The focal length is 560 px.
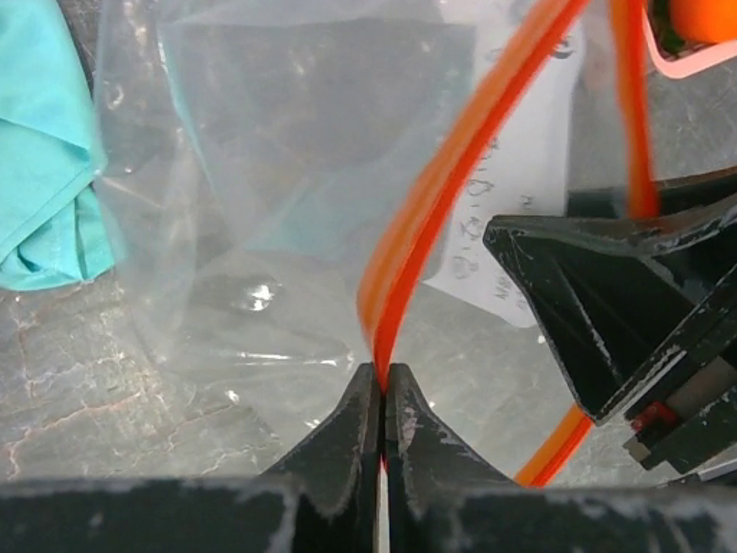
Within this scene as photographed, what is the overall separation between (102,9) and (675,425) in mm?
367

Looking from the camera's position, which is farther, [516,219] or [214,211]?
[214,211]

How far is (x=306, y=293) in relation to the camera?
37.7cm

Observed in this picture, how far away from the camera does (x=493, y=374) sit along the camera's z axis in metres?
0.411

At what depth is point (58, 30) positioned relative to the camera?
1.066 feet

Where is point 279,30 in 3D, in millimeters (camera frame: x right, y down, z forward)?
(-56, -156, 364)

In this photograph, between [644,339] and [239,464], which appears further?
[239,464]

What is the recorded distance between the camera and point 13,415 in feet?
1.123

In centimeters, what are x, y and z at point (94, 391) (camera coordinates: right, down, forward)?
(-17.1, 7.2, 35.1)

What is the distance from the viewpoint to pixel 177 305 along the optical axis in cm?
35.9

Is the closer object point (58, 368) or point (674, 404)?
point (674, 404)

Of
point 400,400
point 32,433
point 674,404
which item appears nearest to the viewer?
point 400,400

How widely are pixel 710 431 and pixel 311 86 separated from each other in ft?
1.018

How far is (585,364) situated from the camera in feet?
0.571

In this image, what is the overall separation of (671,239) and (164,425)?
0.324m

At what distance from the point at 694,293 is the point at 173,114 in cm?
31.2

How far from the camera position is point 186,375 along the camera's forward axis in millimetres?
363

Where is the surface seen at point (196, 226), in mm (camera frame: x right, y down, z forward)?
(-108, -31, 359)

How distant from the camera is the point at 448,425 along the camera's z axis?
0.405m

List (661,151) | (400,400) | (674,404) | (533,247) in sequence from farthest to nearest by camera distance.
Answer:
(661,151) → (533,247) → (674,404) → (400,400)

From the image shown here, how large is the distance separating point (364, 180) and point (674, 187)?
0.776ft

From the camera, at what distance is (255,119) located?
0.363 meters

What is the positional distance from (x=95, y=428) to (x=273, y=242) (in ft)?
0.531
